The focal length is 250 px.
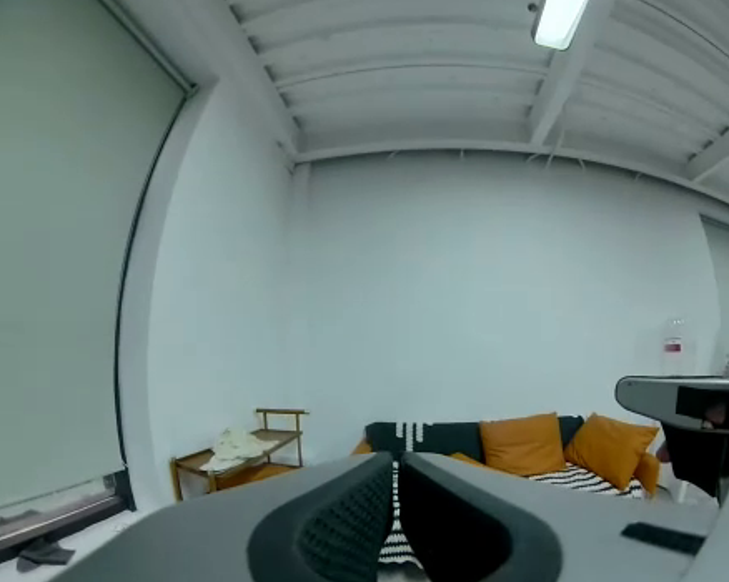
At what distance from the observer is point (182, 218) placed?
123.1 cm

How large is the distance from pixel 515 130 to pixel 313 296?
2.395m

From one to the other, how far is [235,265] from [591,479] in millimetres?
2675

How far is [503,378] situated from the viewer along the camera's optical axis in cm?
167.2

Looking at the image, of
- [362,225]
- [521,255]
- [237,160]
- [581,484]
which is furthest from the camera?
[362,225]

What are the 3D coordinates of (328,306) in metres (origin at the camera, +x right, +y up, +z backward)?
(-0.301, -0.129, -2.120)

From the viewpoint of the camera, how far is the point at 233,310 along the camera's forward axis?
1.584 metres

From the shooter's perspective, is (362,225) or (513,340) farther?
(362,225)

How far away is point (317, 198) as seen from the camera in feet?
8.003

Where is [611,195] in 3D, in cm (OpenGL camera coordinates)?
(246.4, 111.7, -185.5)

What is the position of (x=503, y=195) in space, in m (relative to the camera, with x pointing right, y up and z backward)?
(1.233, 0.918, -2.074)

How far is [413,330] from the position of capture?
6.312 ft

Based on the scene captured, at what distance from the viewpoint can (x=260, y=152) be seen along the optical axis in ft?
6.287

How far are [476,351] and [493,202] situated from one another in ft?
4.444

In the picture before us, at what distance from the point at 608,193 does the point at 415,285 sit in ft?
7.522

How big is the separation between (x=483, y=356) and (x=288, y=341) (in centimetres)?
159.6

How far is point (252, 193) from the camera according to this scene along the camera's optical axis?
6.040ft

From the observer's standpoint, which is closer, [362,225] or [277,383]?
[277,383]

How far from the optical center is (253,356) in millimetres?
1719

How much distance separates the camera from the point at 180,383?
3.625 feet

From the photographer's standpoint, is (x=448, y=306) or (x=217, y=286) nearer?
(x=217, y=286)

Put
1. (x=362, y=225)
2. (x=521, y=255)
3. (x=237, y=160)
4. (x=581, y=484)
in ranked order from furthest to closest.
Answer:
(x=362, y=225) > (x=521, y=255) > (x=237, y=160) > (x=581, y=484)

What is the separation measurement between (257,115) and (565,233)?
2761 millimetres
